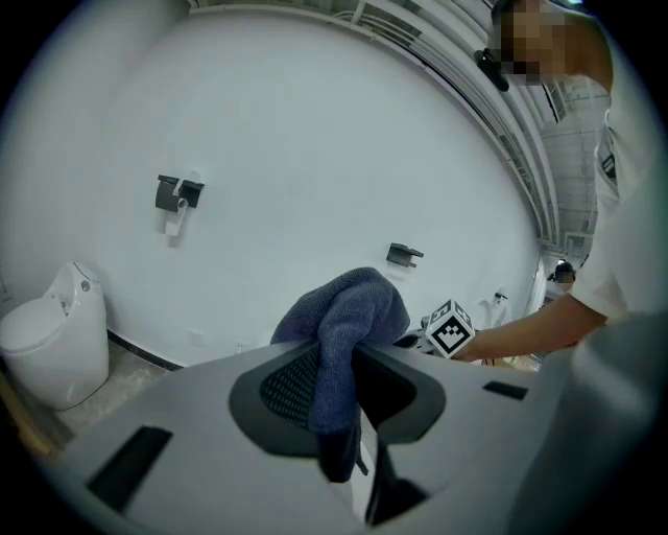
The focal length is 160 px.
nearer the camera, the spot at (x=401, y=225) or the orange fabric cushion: no orange fabric cushion in this image
